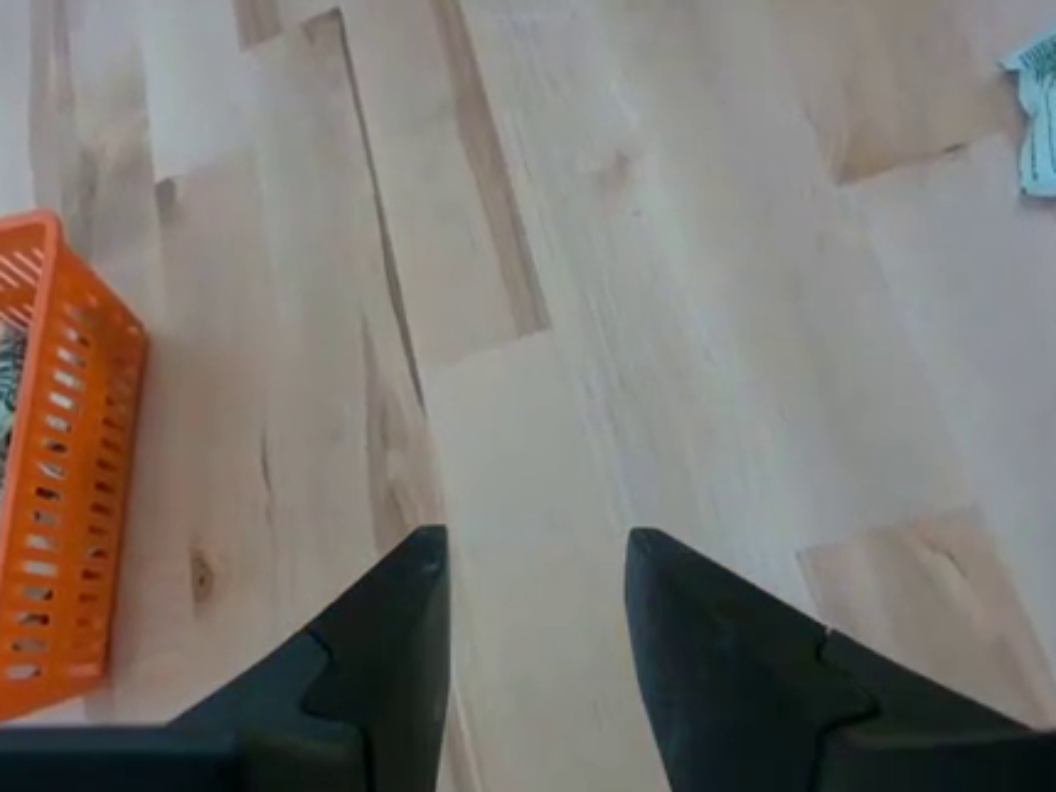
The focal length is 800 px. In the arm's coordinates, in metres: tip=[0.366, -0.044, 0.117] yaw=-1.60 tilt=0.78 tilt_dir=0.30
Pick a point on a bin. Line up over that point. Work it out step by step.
Bin: at (43, 441)
Where the gripper would land: (635, 647)
Error right in the image ≈ -0.156 m
Error up in the image ≈ 0.056 m
Image right, in the arm's axes = (cos(yaw), sin(yaw)) = (cos(-1.60), sin(-1.60)) = (-0.029, -1.000)
Image up, in the arm's axes = (-sin(yaw), cos(yaw)) = (1.000, -0.029)
Move = error right * image right + error up * image up = -0.156 * (-0.029, -1.000) + 0.056 * (1.000, -0.029) = (0.061, 0.154) m
Target = tip + move = (0.366, -0.044) + (0.061, 0.154) = (0.427, 0.110) m
Length of the move = sqrt(0.061^2 + 0.154^2) = 0.166 m
Lined up before moving (within 0.02 m)? 0.166 >= 0.02, so no
